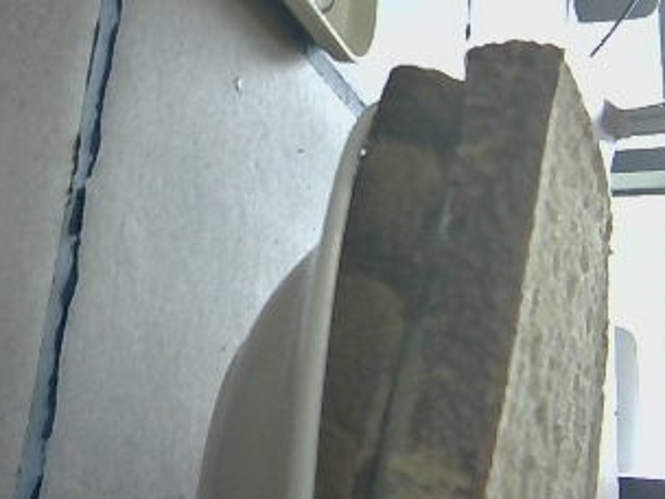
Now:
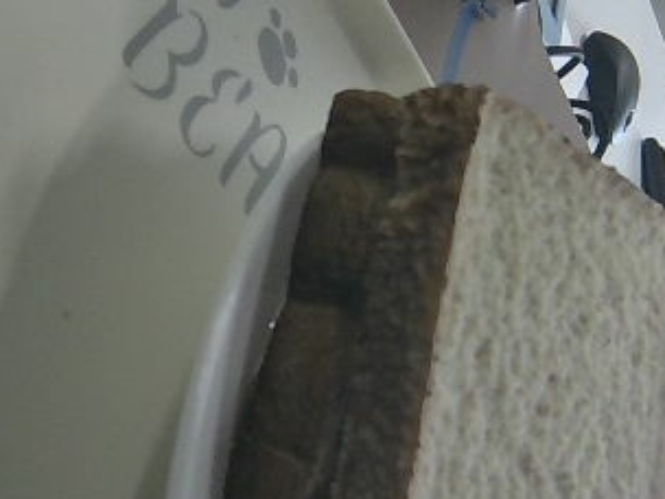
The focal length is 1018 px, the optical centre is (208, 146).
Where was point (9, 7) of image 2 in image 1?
out of view
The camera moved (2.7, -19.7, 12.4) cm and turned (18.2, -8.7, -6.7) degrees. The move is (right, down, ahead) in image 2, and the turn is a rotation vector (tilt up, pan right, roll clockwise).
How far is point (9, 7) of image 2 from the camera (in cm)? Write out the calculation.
In image 1: out of view, so can't triangulate
Estimated depth ~ 17.6 cm
